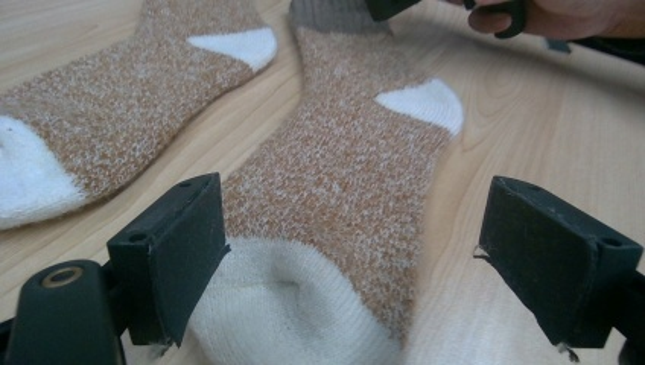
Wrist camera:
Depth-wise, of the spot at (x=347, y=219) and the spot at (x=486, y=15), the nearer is the spot at (x=347, y=219).
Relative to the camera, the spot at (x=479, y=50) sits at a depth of 299 mm.
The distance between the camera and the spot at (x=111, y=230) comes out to 142 mm.
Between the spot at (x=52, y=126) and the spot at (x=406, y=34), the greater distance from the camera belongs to the spot at (x=406, y=34).
